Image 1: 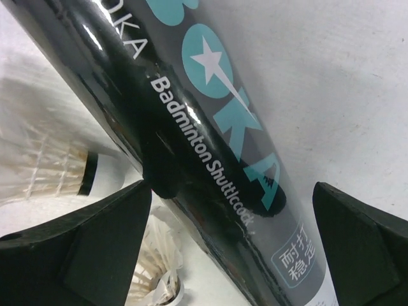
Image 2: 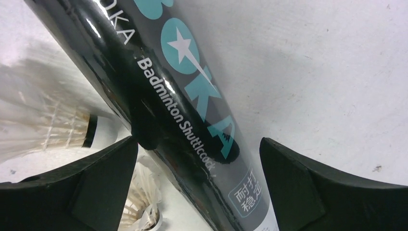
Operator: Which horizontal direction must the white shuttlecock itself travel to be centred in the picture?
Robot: right
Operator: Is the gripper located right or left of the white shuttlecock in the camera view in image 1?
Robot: right
